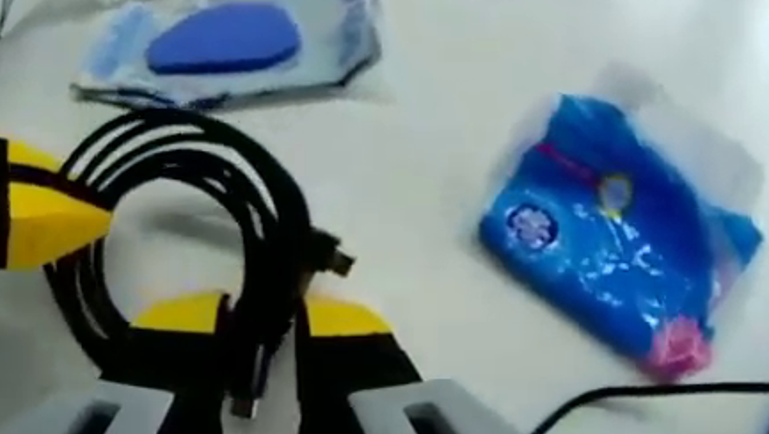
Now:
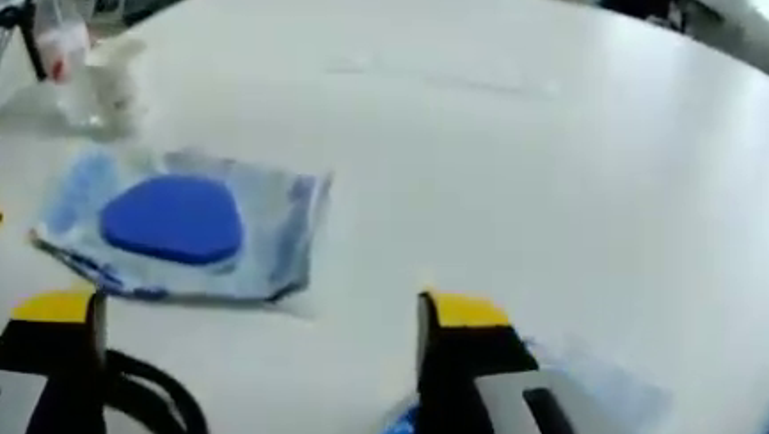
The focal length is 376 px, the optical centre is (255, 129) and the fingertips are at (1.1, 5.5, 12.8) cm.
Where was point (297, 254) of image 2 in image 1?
[362, 36]
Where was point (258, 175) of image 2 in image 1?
out of view
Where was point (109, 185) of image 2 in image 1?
[151, 29]
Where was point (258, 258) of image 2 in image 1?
[321, 52]
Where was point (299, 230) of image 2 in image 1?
[359, 20]
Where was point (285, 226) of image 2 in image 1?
[343, 22]
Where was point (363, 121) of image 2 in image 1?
out of view
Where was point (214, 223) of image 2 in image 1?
[268, 32]
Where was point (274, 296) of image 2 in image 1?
[344, 78]
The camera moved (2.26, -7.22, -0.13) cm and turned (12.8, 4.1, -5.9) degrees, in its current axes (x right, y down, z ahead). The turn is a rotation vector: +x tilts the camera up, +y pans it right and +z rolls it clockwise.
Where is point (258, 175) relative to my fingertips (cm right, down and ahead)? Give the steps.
Same point in image 1: out of view, so can't triangulate
Depth by eye: about 28.3 cm
Right of the camera = (x - centre x) * depth / focal length = (258 - 255) * 28.3 / 376 = 0.2 cm
Down from the camera = (y - centre y) * depth / focal length = (175 - 129) * 28.3 / 376 = 3.5 cm
From the fingertips = (right, down, depth) - fingertips = (0.2, 3.5, 28.3) - (1.1, 5.5, 12.8) = (-0.9, -2.0, 15.5) cm
Would closing now pinch that exact spot? no
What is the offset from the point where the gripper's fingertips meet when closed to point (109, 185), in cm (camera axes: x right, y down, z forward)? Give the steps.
Same point in image 1: (151, 29)
Lens distortion: too large to triangulate
Depth by eye: about 29.6 cm
Right of the camera: about -12.3 cm
Down from the camera: about 4.7 cm
From the fingertips = (right, down, depth) - fingertips = (-12.3, 4.7, 29.6) - (1.1, 5.5, 12.8) = (-13.4, -0.8, 16.8) cm
Would closing now pinch that exact spot? no
